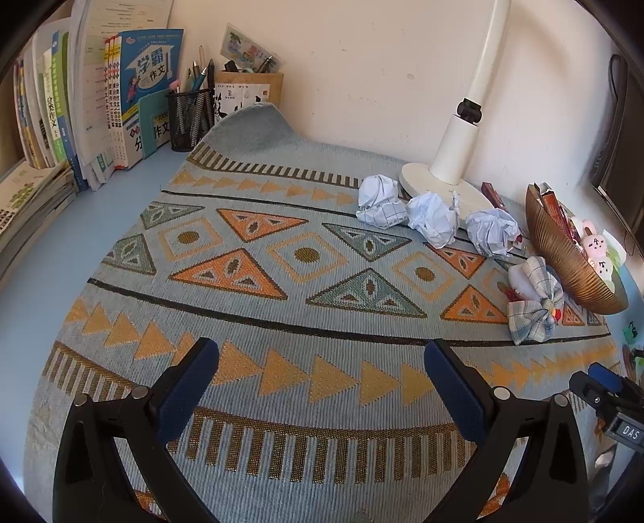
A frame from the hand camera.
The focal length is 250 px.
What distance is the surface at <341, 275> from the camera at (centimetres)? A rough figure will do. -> 18 centimetres.
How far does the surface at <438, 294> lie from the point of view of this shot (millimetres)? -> 180 millimetres.
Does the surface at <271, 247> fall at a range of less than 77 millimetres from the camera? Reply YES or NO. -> NO.
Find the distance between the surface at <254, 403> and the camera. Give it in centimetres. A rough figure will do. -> 11 centimetres.
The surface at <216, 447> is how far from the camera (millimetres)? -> 89 millimetres.
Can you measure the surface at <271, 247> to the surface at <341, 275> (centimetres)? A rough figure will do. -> 6 centimetres.
